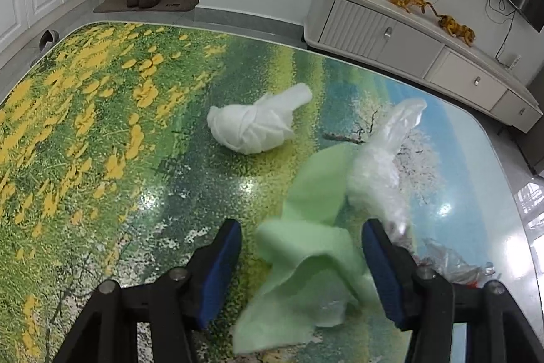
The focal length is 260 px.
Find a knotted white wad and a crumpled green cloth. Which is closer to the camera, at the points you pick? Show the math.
Knotted white wad: at (256, 126), depth ≈ 14.6 cm
Crumpled green cloth: at (306, 250), depth ≈ 10.6 cm
Compare the depths: 10.6 < 14.6
Answer: crumpled green cloth
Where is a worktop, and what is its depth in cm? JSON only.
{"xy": [97, 133], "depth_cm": 13.6}
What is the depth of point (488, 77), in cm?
112.7
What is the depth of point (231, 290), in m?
0.110
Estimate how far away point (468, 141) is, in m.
0.268
